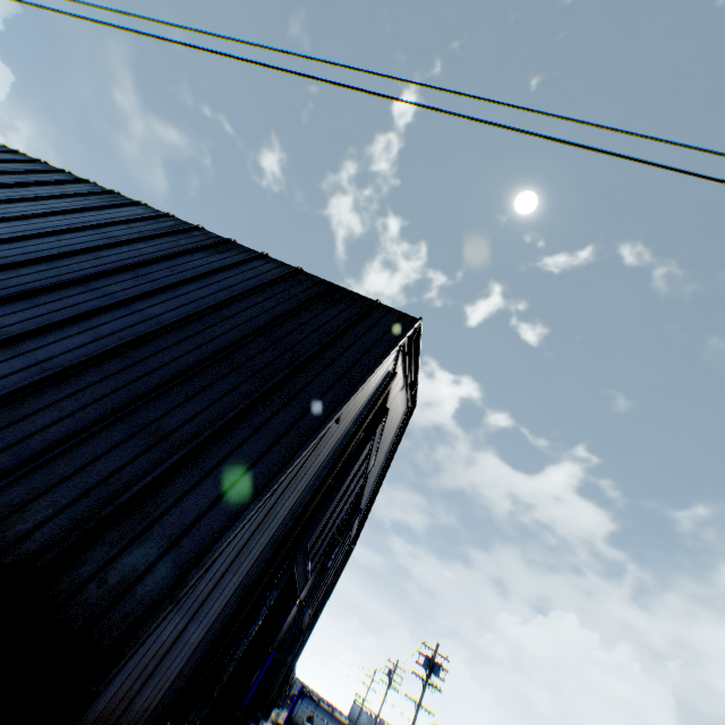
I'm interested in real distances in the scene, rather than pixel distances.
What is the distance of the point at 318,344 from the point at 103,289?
5.37 metres

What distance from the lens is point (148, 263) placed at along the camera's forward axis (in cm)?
1016

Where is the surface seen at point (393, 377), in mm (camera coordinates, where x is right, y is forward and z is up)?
(1037, 12070, -509)

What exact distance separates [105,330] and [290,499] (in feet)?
17.2

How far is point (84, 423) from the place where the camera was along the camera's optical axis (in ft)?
18.6

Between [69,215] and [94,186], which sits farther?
[94,186]

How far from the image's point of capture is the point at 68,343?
22.9 feet

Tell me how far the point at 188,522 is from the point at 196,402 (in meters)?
2.29

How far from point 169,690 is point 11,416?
17.0 feet

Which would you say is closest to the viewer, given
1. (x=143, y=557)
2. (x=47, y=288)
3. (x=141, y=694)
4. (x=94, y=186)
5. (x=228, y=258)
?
(x=143, y=557)

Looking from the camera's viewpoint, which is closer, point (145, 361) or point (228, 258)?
point (145, 361)

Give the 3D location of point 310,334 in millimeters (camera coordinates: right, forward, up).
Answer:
(-1280, 9000, 689)

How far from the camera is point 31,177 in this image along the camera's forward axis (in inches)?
536

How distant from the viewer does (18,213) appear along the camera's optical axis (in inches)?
432

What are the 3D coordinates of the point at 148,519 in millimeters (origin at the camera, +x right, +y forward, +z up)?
(-2780, 4719, -2042)

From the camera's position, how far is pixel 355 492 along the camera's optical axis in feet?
51.4

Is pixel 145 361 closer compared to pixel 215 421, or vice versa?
pixel 215 421

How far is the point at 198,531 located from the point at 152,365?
3.67 m

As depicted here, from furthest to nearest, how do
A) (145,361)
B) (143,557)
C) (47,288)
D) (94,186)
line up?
(94,186), (47,288), (145,361), (143,557)

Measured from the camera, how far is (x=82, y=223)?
37.2 feet

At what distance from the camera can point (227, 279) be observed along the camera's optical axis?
10.4 metres

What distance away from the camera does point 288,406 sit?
6879 mm

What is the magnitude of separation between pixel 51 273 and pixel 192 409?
597 cm
